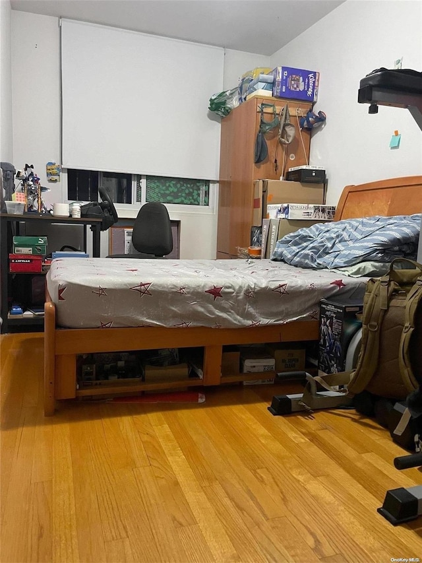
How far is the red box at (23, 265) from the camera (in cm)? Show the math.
Opposite edges: (8, 263), (42, 263)
True size ≈ 24.4 cm
Size in the image = 42 − 8 = 34 px
Focal length ≈ 420 px
Depth = focal length × true size / size in the image = 420 × 24.4 / 34 = 301.4 cm
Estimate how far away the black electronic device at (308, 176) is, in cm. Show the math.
Opposite edges: (286, 173), (326, 175)
True size ≈ 34.4 cm
Size in the image = √((326 − 286)² + (175 − 173)²) = 40 px
Depth = focal length × true size / size in the image = 420 × 34.4 / 40 = 361.2 cm
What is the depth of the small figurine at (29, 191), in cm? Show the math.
Opposite edges: (18, 170), (45, 212)
True size ≈ 38.8 cm
Size in the image = √((45 − 18)² + (212 − 170)²) = 50 px
Depth = focal length × true size / size in the image = 420 × 38.8 / 50 = 325.9 cm
